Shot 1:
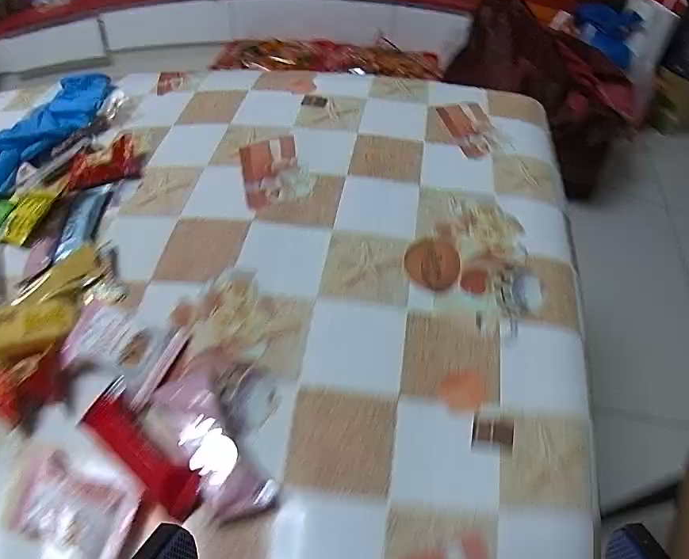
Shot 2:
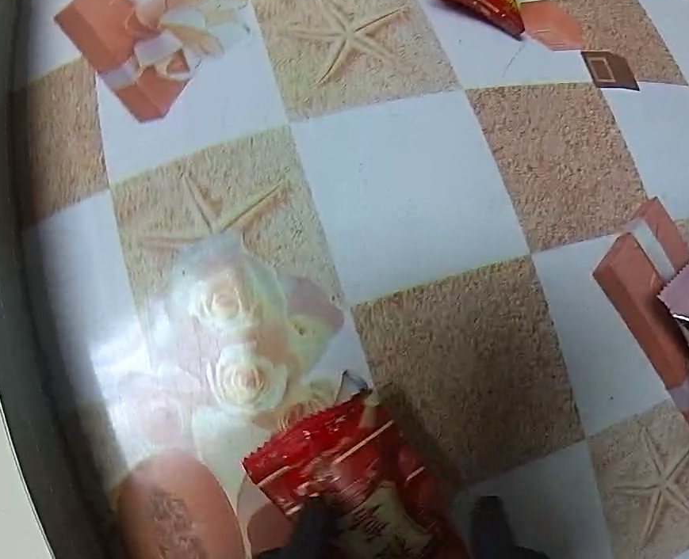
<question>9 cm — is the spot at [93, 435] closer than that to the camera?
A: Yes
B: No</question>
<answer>B: No</answer>
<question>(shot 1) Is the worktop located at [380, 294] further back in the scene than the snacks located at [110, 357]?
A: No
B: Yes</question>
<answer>B: Yes</answer>
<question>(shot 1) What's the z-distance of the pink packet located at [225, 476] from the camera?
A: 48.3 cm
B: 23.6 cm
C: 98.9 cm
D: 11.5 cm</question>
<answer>B: 23.6 cm</answer>
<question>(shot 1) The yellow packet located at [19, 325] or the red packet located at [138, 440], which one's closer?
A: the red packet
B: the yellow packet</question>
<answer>A: the red packet</answer>
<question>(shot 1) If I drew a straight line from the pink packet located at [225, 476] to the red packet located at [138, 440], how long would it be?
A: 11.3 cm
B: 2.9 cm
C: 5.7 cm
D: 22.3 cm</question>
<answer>C: 5.7 cm</answer>
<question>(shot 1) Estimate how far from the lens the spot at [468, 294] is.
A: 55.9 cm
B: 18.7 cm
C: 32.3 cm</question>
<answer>C: 32.3 cm</answer>
